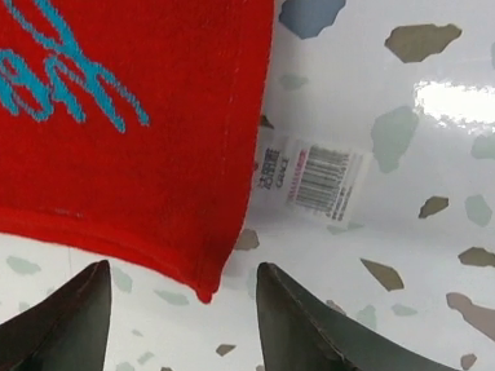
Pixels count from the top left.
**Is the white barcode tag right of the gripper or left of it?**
Right

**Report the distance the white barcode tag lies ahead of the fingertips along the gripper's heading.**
~3.9cm

